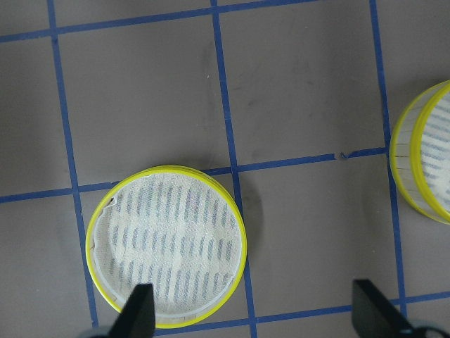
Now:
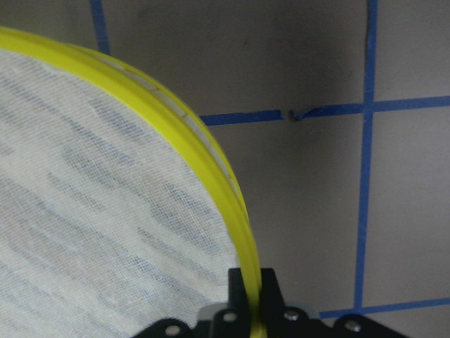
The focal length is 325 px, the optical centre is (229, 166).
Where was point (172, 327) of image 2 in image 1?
on the gripper
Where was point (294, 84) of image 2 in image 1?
[340, 138]
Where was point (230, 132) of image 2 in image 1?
[303, 168]
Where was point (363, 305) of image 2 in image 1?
[406, 296]
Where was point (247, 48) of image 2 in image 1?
[310, 118]
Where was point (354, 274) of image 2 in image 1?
[396, 269]
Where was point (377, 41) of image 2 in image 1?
[388, 110]
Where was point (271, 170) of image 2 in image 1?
[331, 192]
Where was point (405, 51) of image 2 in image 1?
[406, 115]
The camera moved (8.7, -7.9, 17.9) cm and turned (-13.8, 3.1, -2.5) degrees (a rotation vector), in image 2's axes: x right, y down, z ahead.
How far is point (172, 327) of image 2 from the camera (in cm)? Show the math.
In image 1: it moves with the camera, so can't triangulate
Estimated depth ≈ 10.4 cm
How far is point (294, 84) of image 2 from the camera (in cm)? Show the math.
In image 1: (340, 138)
Lens distortion: small
With the camera's turn undone = (340, 138) rotated by (13.8, -3.1, 2.5) degrees = (328, 62)
Disparity in x = 328 - 294 = 34 px
Pixels from centre = 328 - 229 = 99 px
Depth = (focal length * move right - pixels from centre * move ahead) / disparity = (325 * 8.7 - 99 * 17.9) / 34 = (2827.5 - 1772.1) / 34 = 1055.4 / 34 = 31.0 cm
